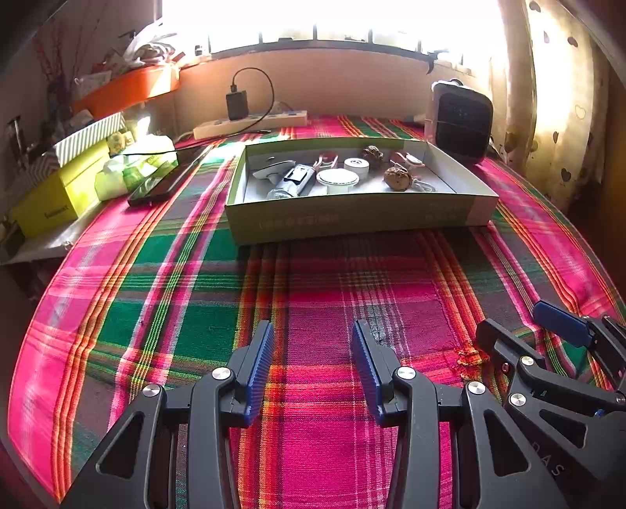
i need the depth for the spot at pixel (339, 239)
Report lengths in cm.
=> 18.3cm
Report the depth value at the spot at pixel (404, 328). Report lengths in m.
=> 0.128m
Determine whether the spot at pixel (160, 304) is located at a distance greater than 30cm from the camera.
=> no
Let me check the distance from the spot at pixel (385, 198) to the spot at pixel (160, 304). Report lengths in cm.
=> 17.5cm
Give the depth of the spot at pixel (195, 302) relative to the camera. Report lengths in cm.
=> 14.3cm
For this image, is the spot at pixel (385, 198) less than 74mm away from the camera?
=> no
